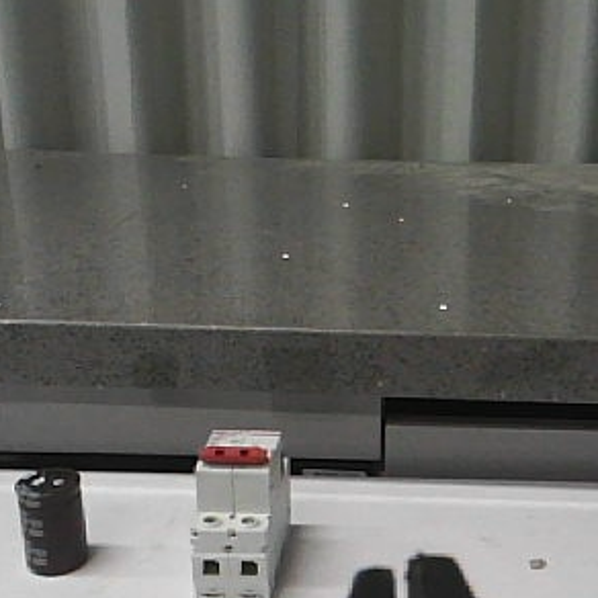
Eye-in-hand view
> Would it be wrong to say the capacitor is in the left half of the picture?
No.
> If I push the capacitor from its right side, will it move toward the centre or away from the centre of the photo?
Away from the centre.
